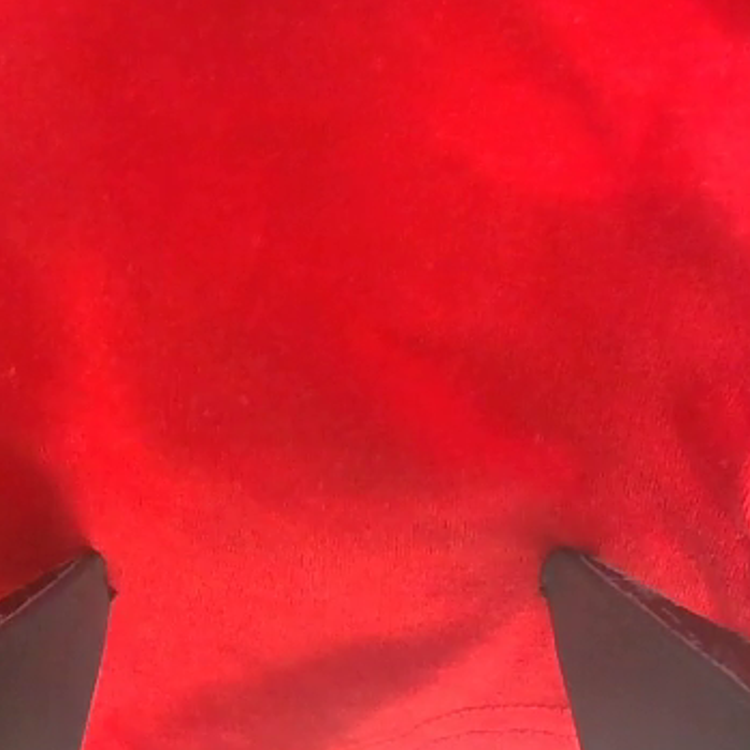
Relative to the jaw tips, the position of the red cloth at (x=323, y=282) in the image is higher.
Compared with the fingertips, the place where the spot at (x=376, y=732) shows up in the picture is lower.
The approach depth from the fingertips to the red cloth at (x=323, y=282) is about 0.6 in.
